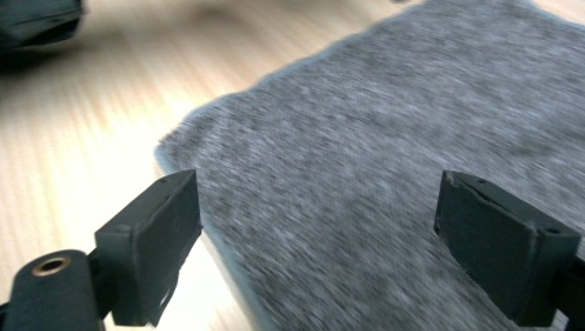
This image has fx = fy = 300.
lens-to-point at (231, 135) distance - 17.1 cm
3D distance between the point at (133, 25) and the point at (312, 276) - 22.0 cm
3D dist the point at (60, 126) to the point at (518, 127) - 26.6 cm
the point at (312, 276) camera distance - 13.2 cm
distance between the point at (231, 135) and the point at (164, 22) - 12.1 cm
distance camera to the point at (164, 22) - 22.3 cm
